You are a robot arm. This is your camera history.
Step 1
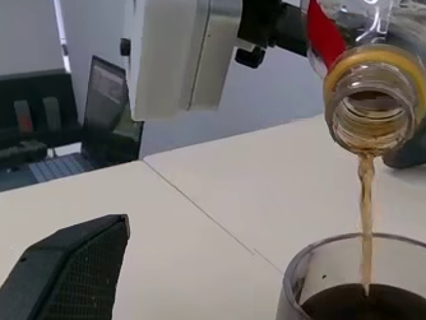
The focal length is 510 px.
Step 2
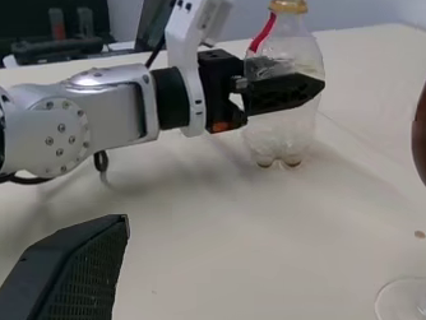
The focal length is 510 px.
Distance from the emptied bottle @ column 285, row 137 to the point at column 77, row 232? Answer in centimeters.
35.1 cm

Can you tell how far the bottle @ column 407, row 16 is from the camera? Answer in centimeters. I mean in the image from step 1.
15.0 cm

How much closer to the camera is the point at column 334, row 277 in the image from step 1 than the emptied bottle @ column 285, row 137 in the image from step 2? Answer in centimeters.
25.6 cm

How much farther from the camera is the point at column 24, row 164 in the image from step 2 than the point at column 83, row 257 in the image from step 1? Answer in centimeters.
25.1 cm

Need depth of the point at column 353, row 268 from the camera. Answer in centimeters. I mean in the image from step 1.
17.4 cm

